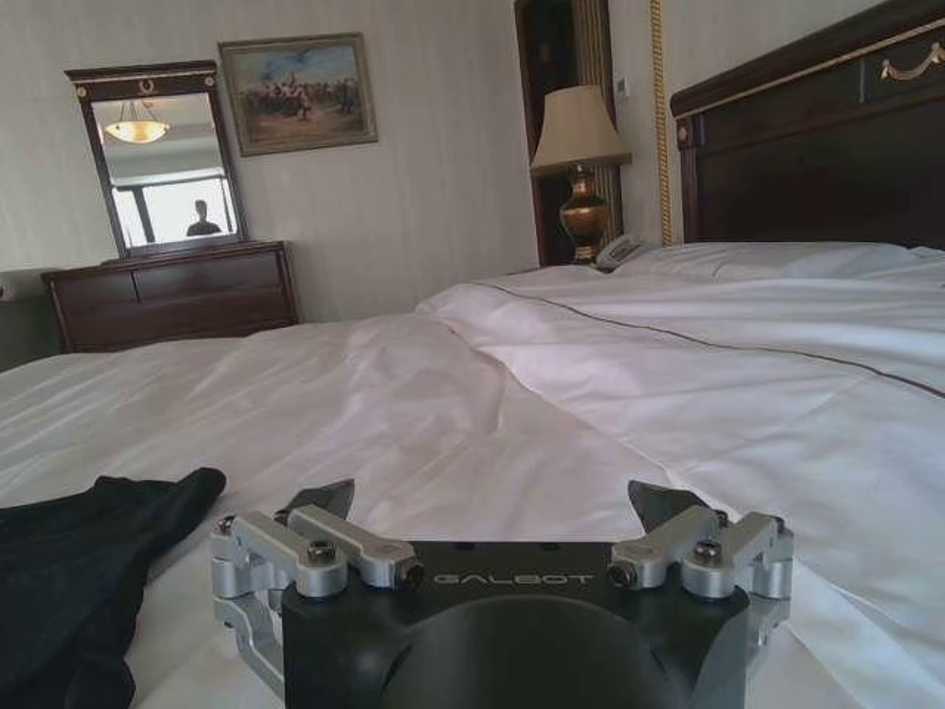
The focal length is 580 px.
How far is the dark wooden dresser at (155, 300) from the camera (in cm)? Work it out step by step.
Actual size ≈ 115.9 cm
Edges: (56, 315), (291, 282)
Size in pixels = √((291 - 56)² + (315 - 282)²) = 237 px
Distance = focal length × actual size / size in pixels = 580 × 115.9 / 237 = 283.6 cm
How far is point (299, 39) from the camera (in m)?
3.291
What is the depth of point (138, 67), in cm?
309.0
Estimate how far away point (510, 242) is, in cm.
381.0
